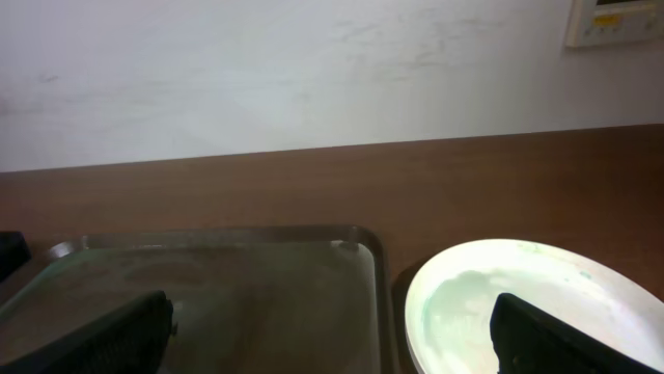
Prompt: Of point column 350, row 290 and the pale panel at column 614, row 21, which lies nearer to the camera?
Response: Point column 350, row 290

Prompt: Between the pale panel at column 614, row 21 and point column 348, row 137, how far is it?
Response: About 44 cm

Prompt: Could you estimate how far point column 509, row 52 is from the camera?
Response: About 53 cm

Prompt: Please tell me the depth of the white wall at column 259, row 73 as seen from the camera.
Response: About 57 cm

Prompt: nearer the camera? point column 521, row 26 or point column 481, row 344
Response: Point column 481, row 344

Prompt: How far is point column 110, row 98 from where the picture was taken?
Response: About 61 cm

Prompt: Please tell me the depth of point column 154, row 48 as seen from the camera.
Response: About 56 cm

